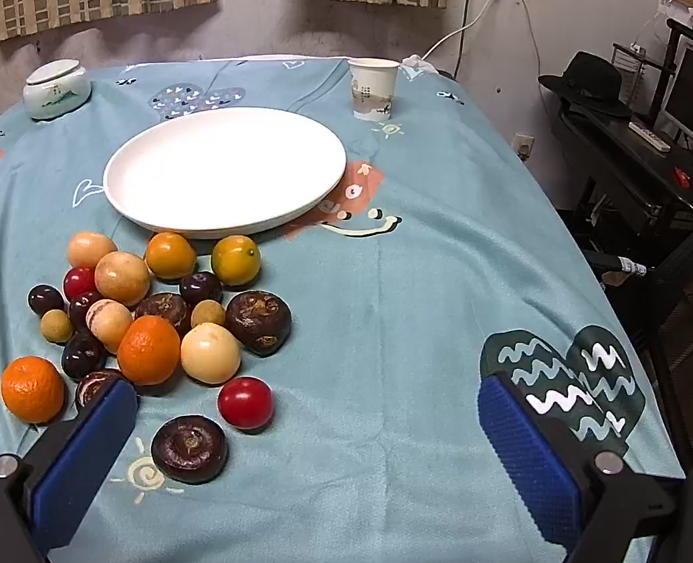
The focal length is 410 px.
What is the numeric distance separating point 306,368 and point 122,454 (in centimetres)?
13.3

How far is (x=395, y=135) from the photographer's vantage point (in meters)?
0.508

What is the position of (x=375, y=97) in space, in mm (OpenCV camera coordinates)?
(44, -253, 529)

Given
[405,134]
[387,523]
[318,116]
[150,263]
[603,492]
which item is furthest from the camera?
[318,116]

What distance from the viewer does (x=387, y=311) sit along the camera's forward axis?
309 millimetres

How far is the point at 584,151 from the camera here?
3.215 ft

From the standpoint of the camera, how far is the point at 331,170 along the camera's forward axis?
414 mm

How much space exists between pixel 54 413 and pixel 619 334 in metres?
0.421

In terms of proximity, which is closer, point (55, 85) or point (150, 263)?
point (150, 263)

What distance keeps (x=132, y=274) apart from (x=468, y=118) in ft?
1.675

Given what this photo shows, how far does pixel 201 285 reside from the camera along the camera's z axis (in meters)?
0.290

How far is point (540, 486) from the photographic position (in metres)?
0.075

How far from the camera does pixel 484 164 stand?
0.458m

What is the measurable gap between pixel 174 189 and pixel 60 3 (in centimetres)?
119.9

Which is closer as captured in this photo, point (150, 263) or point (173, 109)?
point (150, 263)

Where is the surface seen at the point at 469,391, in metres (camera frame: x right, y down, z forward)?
(0.083, 0.074, 0.261)

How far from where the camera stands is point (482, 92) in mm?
1240

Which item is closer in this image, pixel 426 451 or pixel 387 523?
pixel 387 523

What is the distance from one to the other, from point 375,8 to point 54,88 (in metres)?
0.953

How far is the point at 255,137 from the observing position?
47.7cm

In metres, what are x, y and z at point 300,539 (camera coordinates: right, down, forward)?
(-0.021, 0.137, 0.185)

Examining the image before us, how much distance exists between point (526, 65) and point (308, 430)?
139.4cm

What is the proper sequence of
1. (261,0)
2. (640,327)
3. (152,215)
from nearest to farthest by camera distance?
(152,215), (640,327), (261,0)
